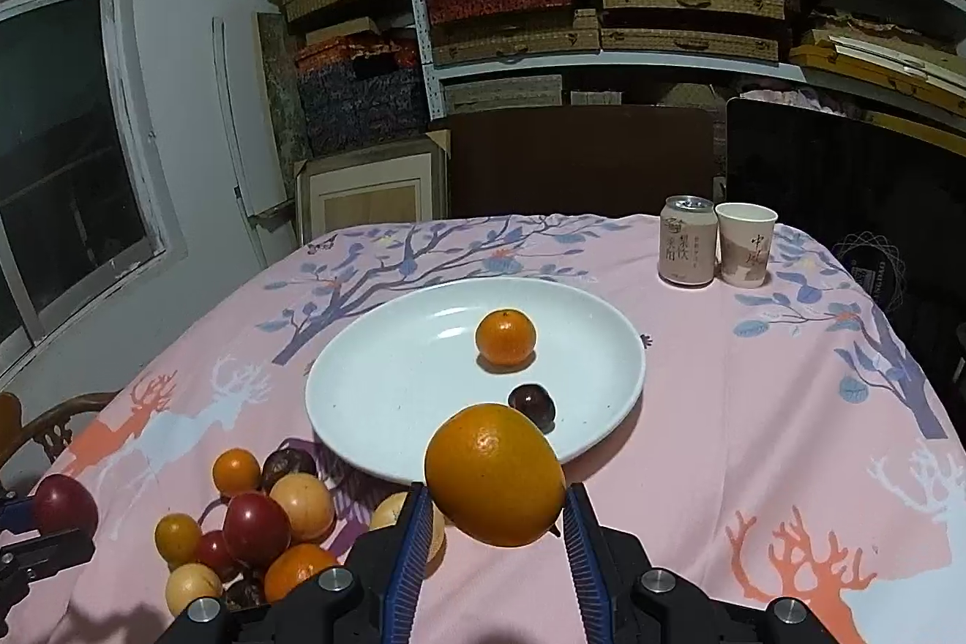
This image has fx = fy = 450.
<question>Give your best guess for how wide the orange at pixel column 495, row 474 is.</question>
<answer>Probably around 1.3 in.</answer>
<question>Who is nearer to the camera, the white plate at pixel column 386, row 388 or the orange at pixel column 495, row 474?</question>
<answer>Looks like the orange.</answer>
